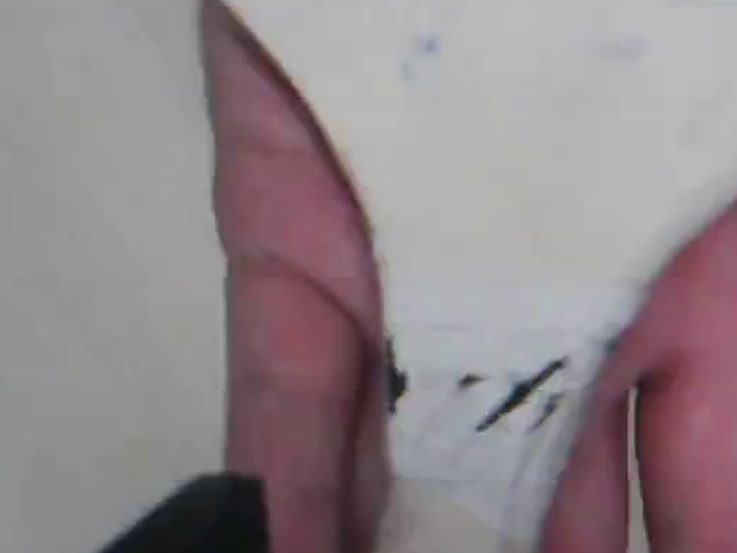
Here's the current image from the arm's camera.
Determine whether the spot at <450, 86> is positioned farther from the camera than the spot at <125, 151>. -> Nope
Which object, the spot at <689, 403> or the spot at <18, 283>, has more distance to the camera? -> spot at <18, 283>
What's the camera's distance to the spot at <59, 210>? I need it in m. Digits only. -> 0.313
